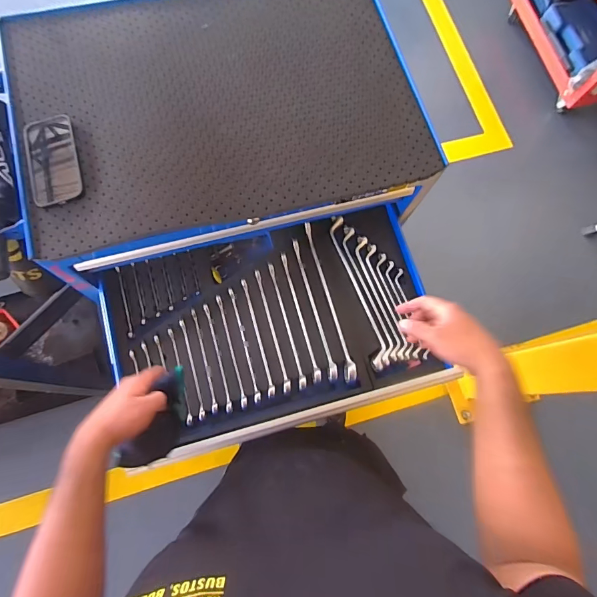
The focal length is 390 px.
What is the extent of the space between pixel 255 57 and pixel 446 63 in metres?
1.871

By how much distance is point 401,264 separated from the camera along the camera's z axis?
31.64 inches

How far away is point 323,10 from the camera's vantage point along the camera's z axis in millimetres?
753

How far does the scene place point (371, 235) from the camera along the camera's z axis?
2.724 ft

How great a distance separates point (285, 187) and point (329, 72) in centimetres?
24.7

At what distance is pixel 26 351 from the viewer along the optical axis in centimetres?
136.3

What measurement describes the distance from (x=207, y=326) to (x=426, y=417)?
87.9cm

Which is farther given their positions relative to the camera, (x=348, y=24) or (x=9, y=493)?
(x=9, y=493)

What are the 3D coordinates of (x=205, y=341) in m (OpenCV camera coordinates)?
(-0.171, 0.079, 0.716)

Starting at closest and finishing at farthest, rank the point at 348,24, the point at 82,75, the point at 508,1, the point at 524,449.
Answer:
the point at 524,449, the point at 82,75, the point at 348,24, the point at 508,1

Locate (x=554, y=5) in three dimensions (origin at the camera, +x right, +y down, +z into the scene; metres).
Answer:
(1.184, -1.358, 1.922)

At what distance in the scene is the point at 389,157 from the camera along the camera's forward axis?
26.75 inches

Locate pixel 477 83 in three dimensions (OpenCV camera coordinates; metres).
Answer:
(0.840, -1.006, 1.919)

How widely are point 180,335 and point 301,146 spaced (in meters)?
0.394

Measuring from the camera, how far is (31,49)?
669 millimetres

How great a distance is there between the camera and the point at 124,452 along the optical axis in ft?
1.788

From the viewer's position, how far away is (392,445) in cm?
133.0

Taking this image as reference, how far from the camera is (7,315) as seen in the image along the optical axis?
1399 millimetres

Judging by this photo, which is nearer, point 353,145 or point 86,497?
point 86,497

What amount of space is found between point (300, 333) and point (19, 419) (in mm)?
1283

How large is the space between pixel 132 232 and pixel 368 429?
1.101 metres

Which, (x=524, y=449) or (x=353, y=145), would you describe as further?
(x=353, y=145)

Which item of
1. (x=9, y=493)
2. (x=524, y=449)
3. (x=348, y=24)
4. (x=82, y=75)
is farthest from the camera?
(x=9, y=493)
